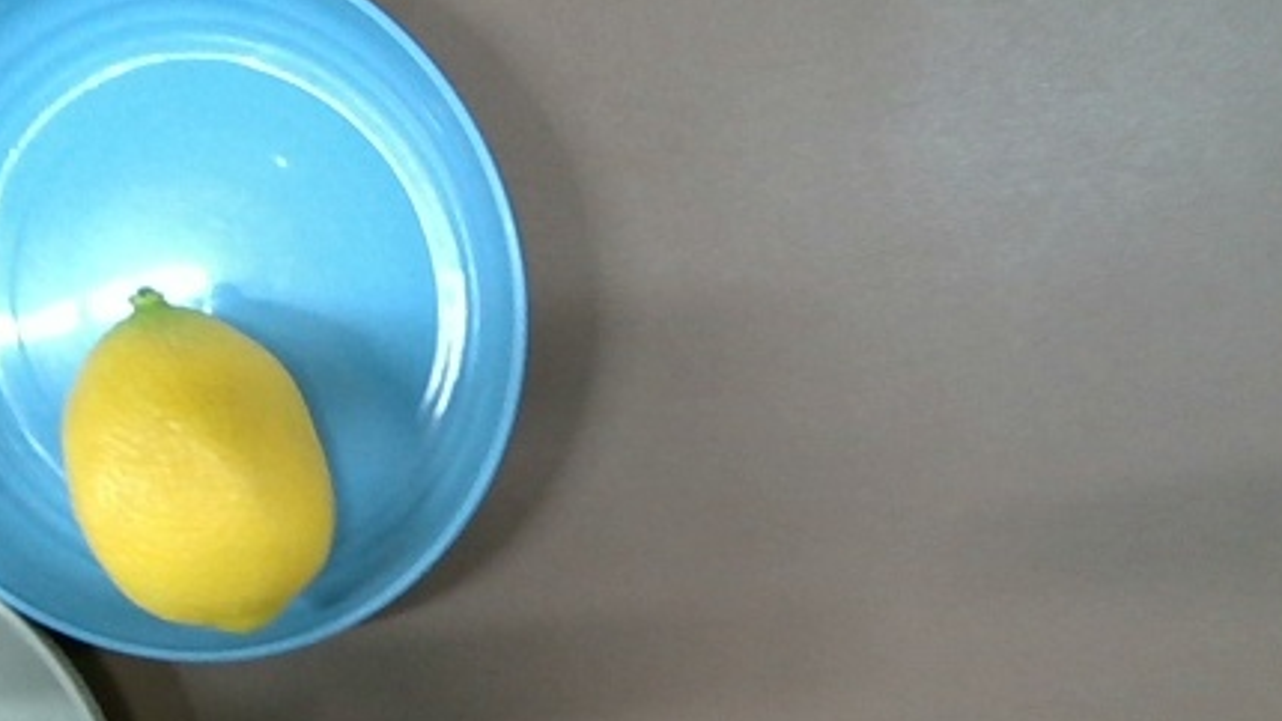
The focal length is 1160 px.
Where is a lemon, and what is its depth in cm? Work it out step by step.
Location: (192, 451)
Edge pixels: (77, 377), (317, 569)
Size in the image = √((317 − 77)² + (569 − 377)²) = 307 px
Physical size ≈ 7.6 cm
Distance from the camera = focal length × physical size ÷ size in the image = 1160 × 7.6 ÷ 307 = 28.7 cm
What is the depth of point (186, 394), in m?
0.281
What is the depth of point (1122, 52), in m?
0.303
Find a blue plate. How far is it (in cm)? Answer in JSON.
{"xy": [165, 108], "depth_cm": 31.8}
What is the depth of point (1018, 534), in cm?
32.7
